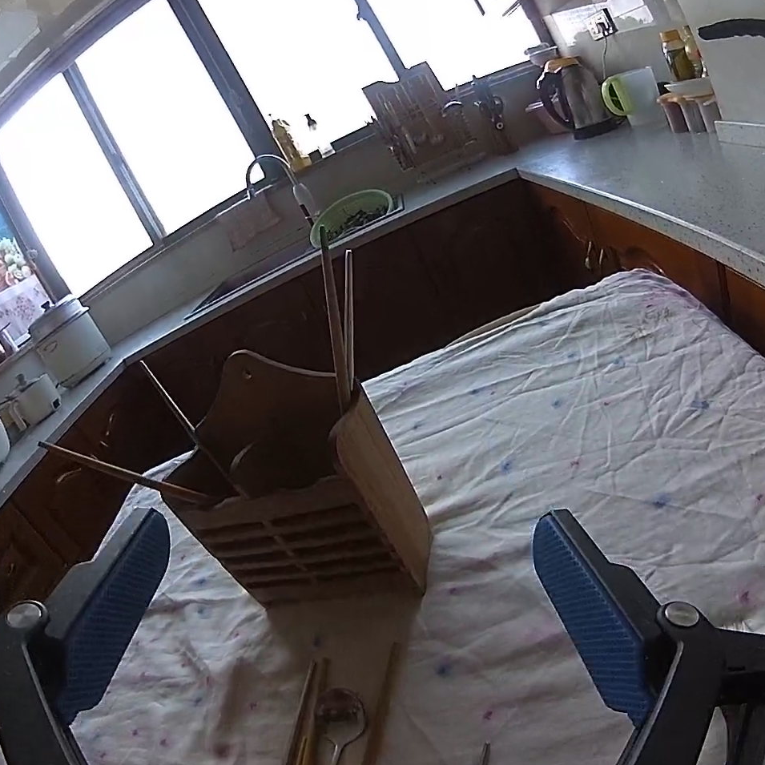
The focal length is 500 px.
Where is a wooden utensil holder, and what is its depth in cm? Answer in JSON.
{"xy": [326, 517], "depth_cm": 29.4}
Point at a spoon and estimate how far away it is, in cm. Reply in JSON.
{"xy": [339, 709], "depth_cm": 24.1}
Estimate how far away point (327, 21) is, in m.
1.698
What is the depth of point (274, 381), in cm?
33.1
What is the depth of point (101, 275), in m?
2.296
